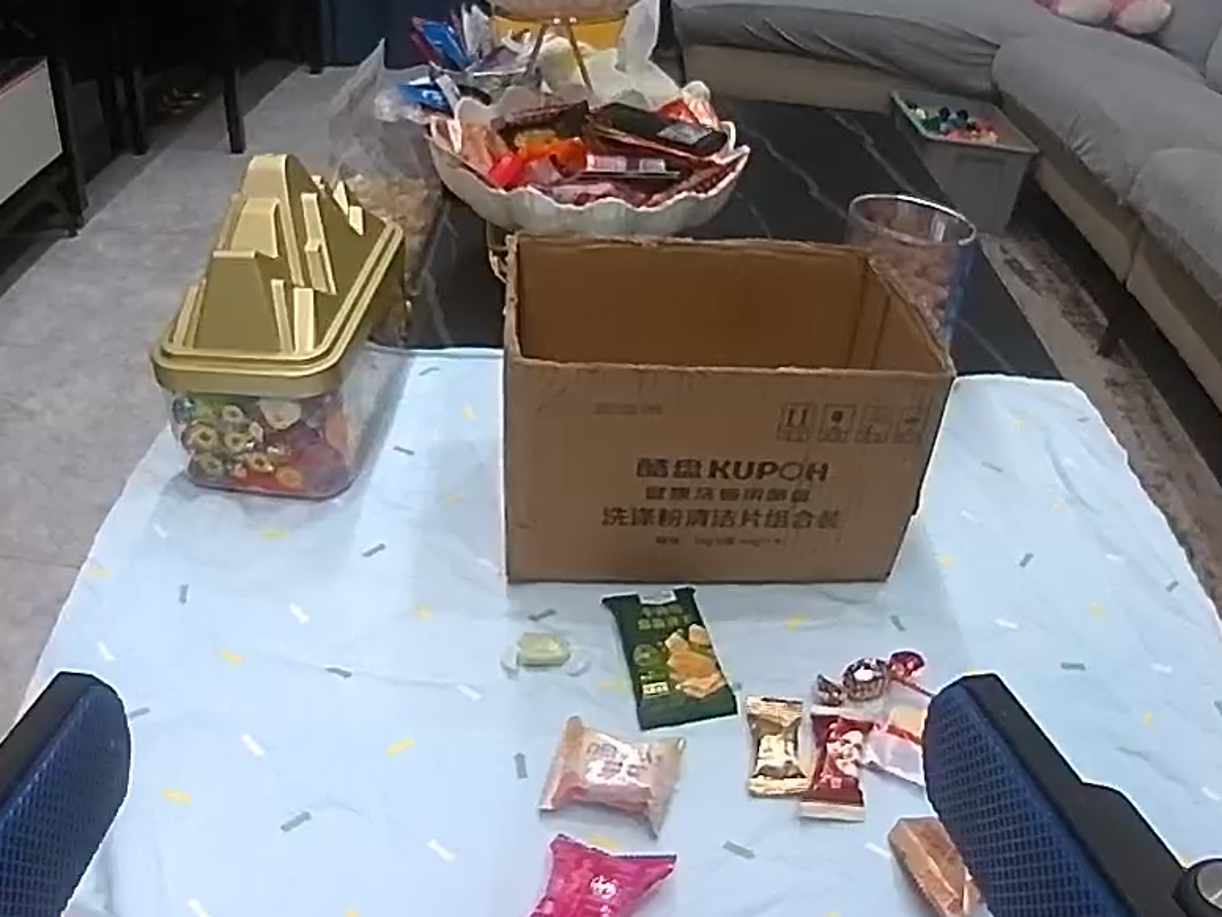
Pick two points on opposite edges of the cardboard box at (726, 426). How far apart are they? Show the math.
Actual size ≈ 20.7 cm
Edges: (724, 580), (730, 241)
Size in the image = sqrt((730 - 724)^2 + (580 - 241)^2) = 339 px
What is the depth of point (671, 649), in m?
0.502
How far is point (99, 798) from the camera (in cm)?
9.7
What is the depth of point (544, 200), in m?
0.737
